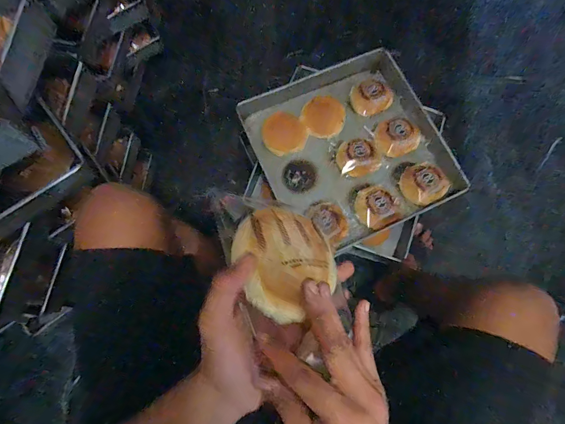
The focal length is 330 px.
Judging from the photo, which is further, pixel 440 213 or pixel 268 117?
pixel 440 213

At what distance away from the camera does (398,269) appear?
2.850 feet

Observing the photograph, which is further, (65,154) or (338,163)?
(338,163)

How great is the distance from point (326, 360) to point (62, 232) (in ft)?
1.485

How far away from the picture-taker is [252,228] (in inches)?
11.56

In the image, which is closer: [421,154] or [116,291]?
[116,291]

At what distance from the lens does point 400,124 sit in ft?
2.560

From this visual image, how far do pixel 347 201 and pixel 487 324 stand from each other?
15.39 inches

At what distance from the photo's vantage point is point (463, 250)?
0.835 m

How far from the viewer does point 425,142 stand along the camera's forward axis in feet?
2.599

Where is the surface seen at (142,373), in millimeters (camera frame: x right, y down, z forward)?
(-258, 296, 603)

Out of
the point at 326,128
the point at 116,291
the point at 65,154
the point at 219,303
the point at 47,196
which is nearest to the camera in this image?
the point at 219,303

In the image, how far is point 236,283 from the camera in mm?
254

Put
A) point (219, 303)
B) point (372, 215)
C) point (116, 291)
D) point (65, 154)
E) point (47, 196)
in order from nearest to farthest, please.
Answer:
point (219, 303)
point (47, 196)
point (65, 154)
point (116, 291)
point (372, 215)

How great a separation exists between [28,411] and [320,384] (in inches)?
20.51

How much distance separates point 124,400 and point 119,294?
0.608 feet

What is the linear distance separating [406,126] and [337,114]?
6.59 inches

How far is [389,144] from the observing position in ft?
2.575

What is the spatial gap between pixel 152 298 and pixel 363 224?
468mm

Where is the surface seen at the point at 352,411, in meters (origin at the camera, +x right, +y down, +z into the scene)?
(0.050, 0.141, 0.232)

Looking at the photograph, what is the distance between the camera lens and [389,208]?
0.734 metres

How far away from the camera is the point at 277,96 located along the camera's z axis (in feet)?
2.584

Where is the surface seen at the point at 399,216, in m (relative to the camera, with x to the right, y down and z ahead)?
(0.261, 0.010, 0.732)
